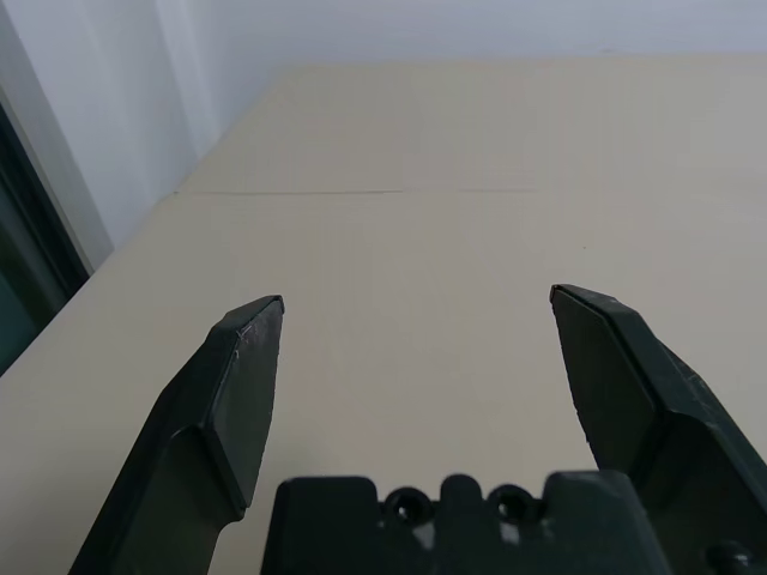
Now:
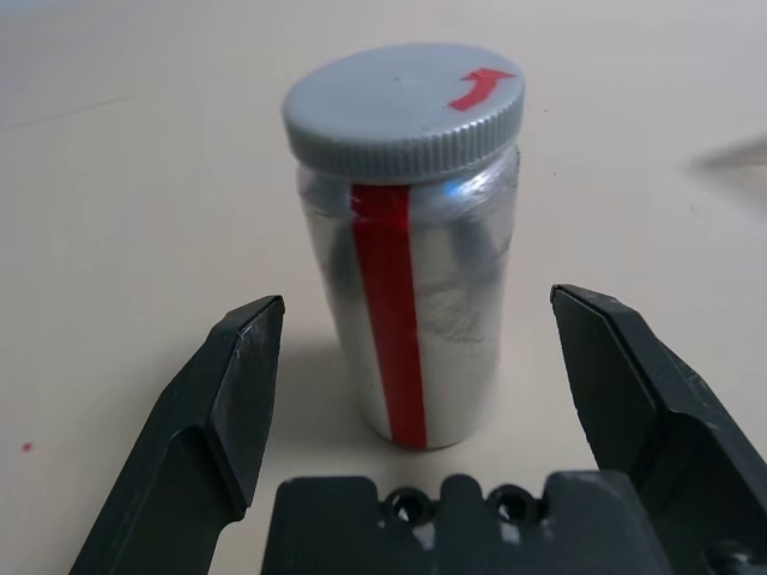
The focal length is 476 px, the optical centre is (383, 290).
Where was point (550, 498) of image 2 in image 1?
on the gripper
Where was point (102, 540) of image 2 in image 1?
on the gripper
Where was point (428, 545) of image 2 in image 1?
on the gripper
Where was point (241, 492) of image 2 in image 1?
on the gripper
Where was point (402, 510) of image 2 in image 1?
on the gripper
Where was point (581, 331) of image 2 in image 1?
on the gripper
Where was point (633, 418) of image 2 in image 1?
on the gripper
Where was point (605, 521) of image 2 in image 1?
on the gripper
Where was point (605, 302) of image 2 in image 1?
on the gripper
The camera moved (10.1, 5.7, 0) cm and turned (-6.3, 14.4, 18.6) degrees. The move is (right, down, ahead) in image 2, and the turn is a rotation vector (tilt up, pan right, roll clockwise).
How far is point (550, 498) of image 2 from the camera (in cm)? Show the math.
Match in image 1: it moves with the camera, so can't triangulate
Depth ≈ 6.2 cm
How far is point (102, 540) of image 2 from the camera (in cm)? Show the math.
Match in image 1: it moves with the camera, so can't triangulate
Depth ≈ 6.4 cm
